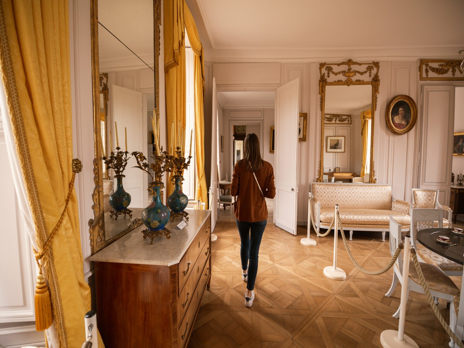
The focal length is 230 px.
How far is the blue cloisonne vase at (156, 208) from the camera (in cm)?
142.9
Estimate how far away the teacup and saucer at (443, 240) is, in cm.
186.2
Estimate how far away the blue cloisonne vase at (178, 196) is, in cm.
190.8
